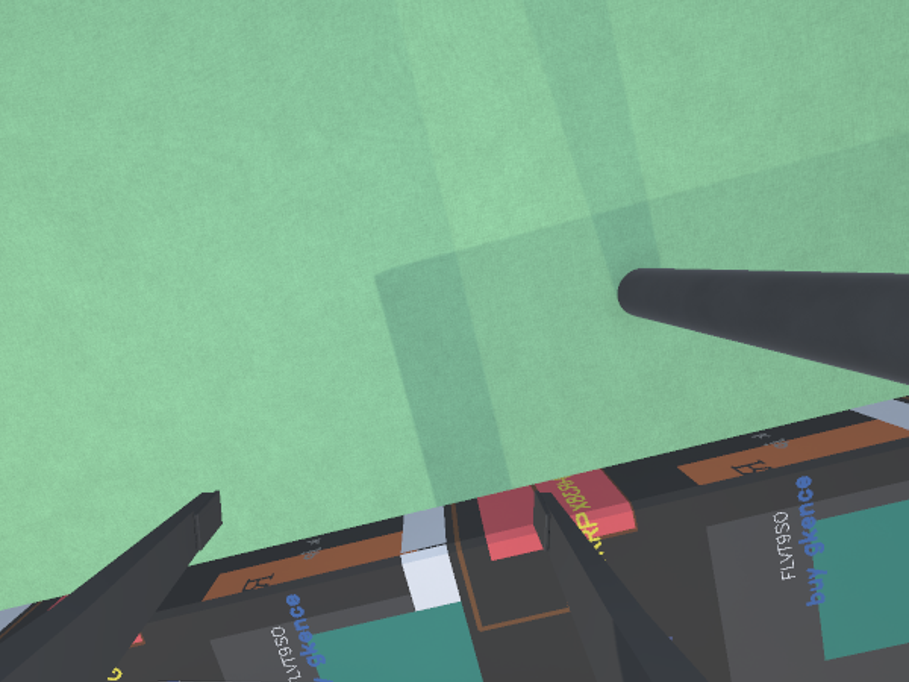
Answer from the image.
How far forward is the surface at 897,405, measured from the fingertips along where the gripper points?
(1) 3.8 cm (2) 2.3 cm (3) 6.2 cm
(2) 2.3 cm
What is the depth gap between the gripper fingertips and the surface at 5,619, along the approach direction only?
2.1 cm
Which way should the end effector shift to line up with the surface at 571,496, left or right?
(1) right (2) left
(1) right
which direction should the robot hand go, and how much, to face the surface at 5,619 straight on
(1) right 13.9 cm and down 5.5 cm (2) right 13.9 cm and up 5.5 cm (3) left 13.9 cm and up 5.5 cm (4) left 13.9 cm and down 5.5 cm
(4) left 13.9 cm and down 5.5 cm
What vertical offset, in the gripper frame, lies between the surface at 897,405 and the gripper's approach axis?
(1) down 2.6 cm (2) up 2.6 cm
(2) up 2.6 cm
